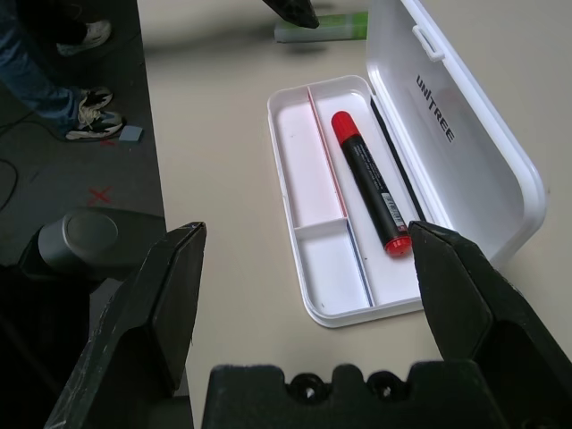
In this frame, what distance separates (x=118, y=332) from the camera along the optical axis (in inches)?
2.82

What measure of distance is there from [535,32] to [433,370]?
375mm

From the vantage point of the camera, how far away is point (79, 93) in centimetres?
134.8

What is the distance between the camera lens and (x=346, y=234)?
236 mm

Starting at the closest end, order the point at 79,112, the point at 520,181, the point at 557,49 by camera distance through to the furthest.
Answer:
1. the point at 520,181
2. the point at 557,49
3. the point at 79,112

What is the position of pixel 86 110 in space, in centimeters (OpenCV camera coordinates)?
(-74.9, -39.6, 133.8)

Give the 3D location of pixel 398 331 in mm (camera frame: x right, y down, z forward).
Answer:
(68, 68, 203)

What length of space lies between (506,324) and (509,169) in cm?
8.8

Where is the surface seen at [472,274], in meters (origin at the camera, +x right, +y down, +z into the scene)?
(0.047, 0.015, 0.086)

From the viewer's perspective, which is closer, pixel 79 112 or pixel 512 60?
pixel 512 60

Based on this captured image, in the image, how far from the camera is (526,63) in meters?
0.29

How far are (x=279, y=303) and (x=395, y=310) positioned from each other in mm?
70

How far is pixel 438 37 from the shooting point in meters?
0.17

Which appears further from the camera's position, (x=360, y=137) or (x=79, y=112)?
(x=79, y=112)

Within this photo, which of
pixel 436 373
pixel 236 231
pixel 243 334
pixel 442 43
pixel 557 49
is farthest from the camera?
pixel 557 49

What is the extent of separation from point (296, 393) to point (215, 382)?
14 mm

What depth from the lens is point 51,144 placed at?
1.43m

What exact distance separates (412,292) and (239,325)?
0.11 metres

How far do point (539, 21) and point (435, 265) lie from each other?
348mm

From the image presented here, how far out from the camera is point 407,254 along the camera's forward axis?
0.730ft

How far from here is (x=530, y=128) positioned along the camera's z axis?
10.24 inches

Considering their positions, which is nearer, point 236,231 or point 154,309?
point 154,309

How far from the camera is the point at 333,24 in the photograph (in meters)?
0.34
